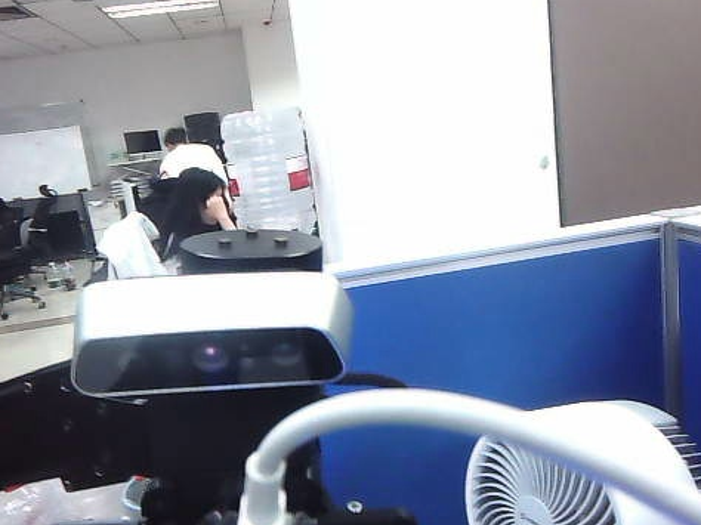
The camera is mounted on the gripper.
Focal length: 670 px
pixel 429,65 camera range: 81.5 inches
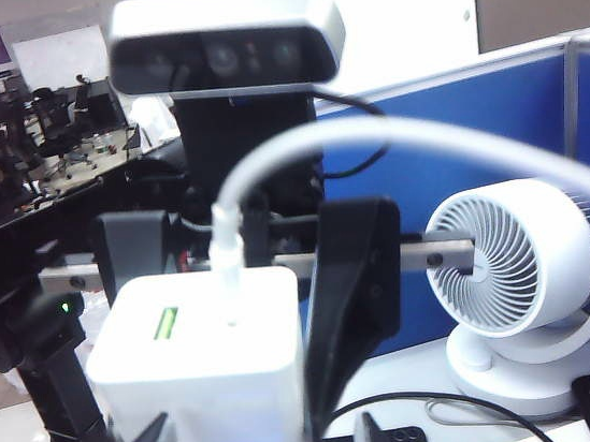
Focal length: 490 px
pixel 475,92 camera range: 27.6 inches
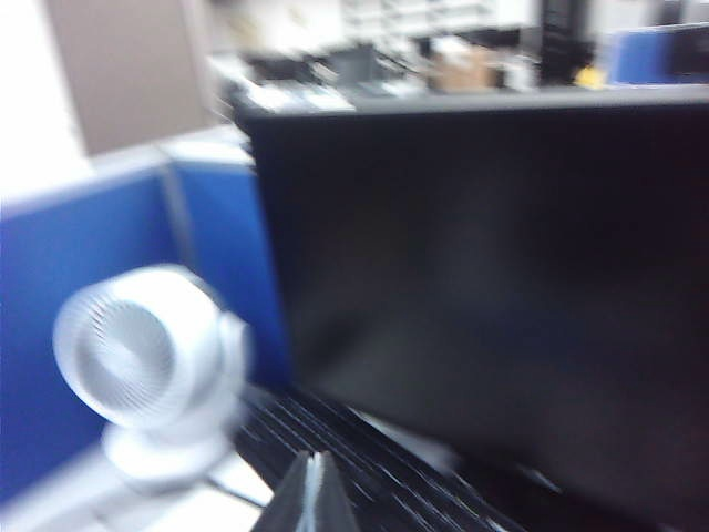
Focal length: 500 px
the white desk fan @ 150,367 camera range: 27.2 inches
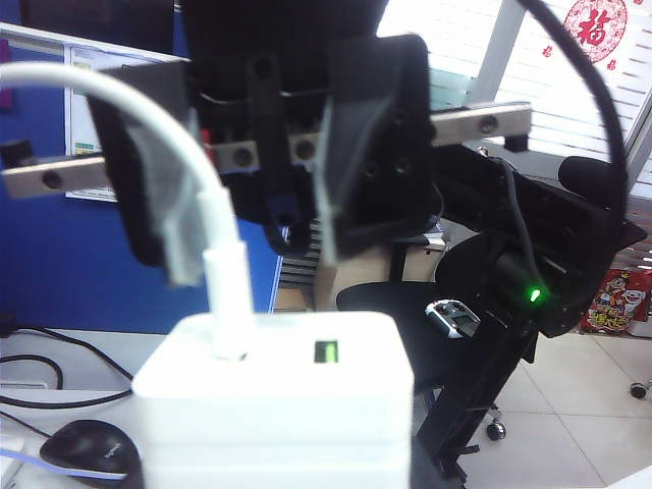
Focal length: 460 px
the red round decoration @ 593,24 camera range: 69.8 inches
